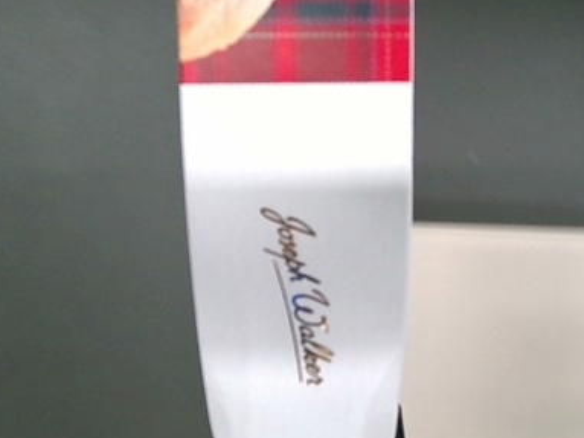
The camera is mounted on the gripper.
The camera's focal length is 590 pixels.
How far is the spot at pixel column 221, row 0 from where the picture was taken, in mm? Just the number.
90
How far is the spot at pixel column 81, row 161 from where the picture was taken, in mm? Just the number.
438
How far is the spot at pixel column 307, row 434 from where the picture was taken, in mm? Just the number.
104
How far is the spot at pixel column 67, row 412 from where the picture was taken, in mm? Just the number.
461
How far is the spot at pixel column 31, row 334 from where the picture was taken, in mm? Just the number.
454
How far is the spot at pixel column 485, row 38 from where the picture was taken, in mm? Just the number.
421
